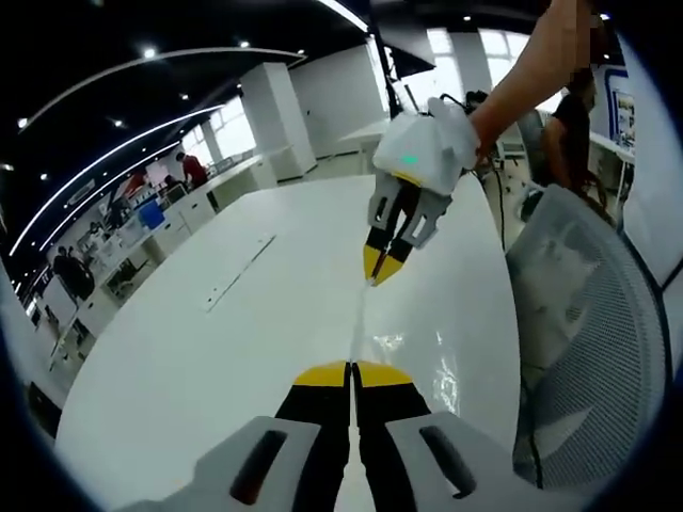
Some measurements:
Query: Of the point at (263,79) and the point at (240,207), which sits deeper in the scene?
Result: The farther one is the point at (263,79).
Query: How far off is the point at (415,294) from whoever took this picture?
Result: The camera is 35.1 cm from the point at (415,294).
Query: From the camera, how far is the point at (322,200)?
Result: The camera is 77.7 cm from the point at (322,200).
Query: Which one is less deep in the scene, the point at (261,388) or the point at (295,97)?
Result: the point at (261,388)
Query: Give the depth of the point at (223,178) relative to the camera.
Result: 235.9 cm.
Query: Measure how far the point at (295,97) and the point at (240,207) are from each other.
Result: I'd say 372.0 cm.
